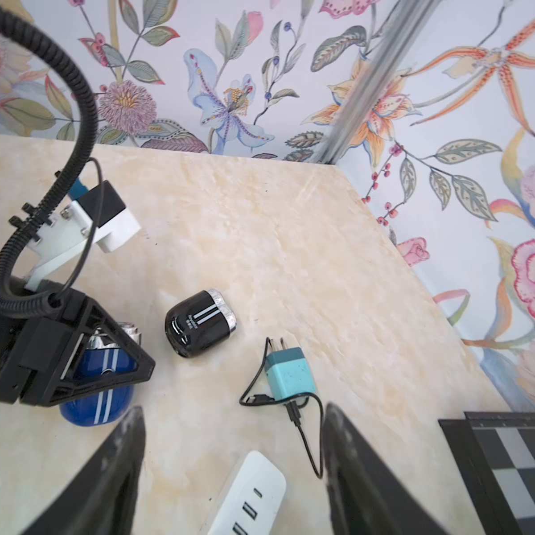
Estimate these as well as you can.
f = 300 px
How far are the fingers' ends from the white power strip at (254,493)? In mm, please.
196
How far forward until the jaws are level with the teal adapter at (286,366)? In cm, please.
17.0
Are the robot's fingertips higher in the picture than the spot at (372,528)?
yes
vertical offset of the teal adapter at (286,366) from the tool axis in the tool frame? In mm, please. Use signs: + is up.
-147
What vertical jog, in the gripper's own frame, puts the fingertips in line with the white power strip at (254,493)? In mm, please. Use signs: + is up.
-181
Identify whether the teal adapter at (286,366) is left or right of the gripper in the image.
right
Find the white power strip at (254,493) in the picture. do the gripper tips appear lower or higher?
higher
